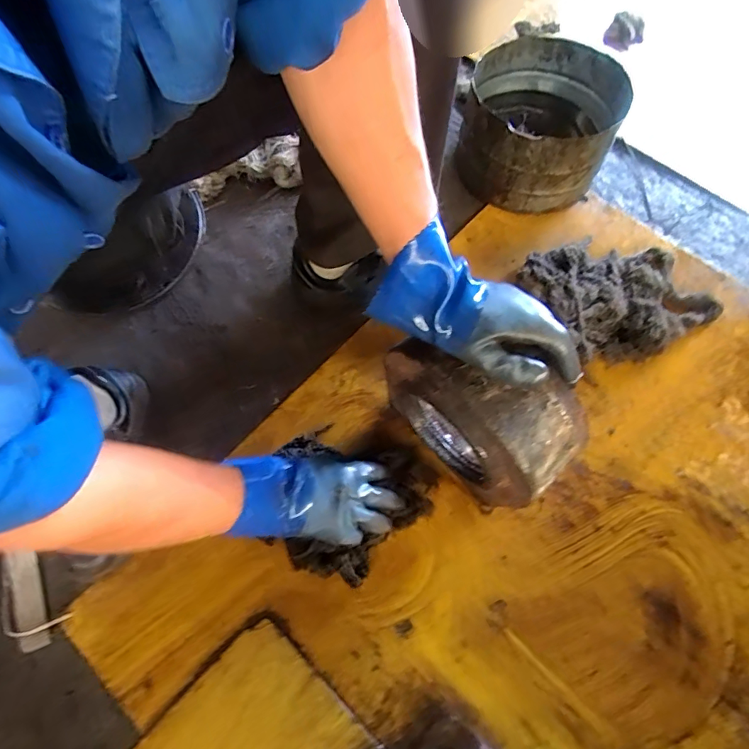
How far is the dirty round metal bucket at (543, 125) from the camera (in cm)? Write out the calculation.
Edge pixels: (463, 110), (629, 110)
True span ≈ 26.7 cm
Apparent span = 629 − 463 = 166 px
Focal length ≈ 450 px
Distance from the camera = focal length × true span ÷ apparent span = 450 × 26.7 ÷ 166 = 72.4 cm
